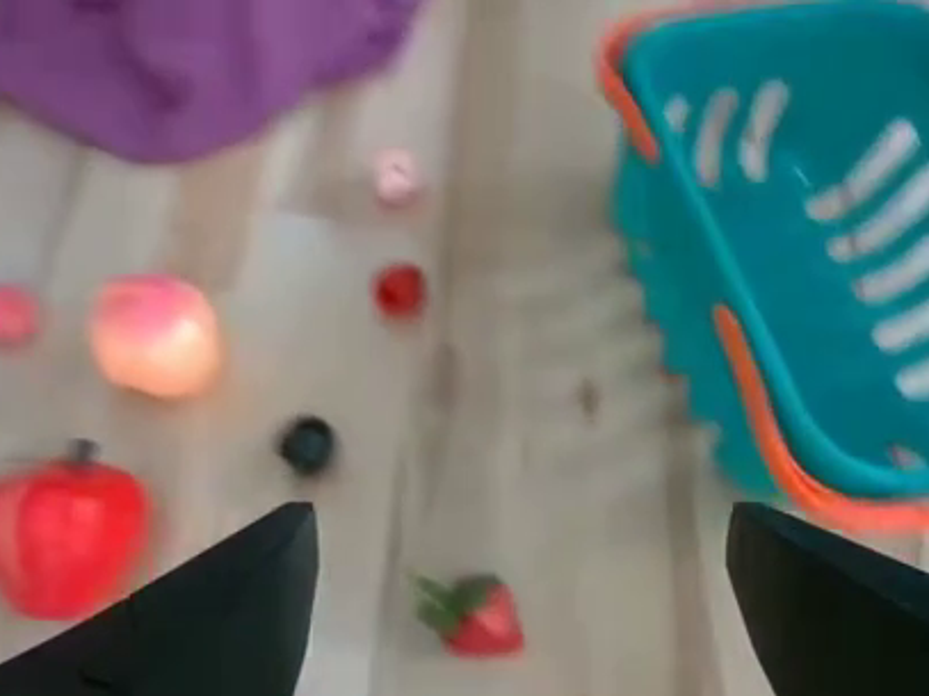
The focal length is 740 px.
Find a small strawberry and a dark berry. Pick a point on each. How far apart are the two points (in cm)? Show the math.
Small strawberry: pixel (469, 612), depth ≈ 27.1 cm
Dark berry: pixel (307, 443), depth ≈ 30.7 cm
Offset across the image ≈ 9.0 cm
Depth offset = 30.7 − 27.1 = 3.6 cm
Straight-line distance = √(offset across the image² + depth offset²) = √(9.0² + 3.6²) = 9.7 cm
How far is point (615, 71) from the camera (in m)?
0.296
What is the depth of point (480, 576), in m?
0.309
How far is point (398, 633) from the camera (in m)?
0.298
